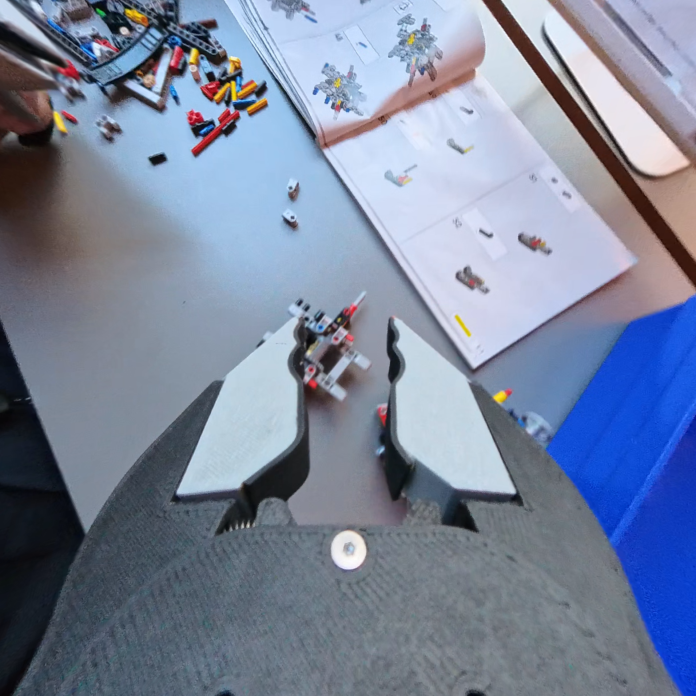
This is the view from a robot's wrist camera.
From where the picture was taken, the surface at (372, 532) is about 0.05 metres away.
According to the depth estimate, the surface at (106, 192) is 0.28 metres from the camera.
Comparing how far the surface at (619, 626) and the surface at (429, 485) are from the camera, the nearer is the surface at (619, 626).
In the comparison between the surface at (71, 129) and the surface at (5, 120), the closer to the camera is the surface at (5, 120).
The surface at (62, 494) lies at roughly 0.26 metres from the camera.
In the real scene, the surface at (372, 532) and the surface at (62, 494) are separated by 0.35 metres, point to point.
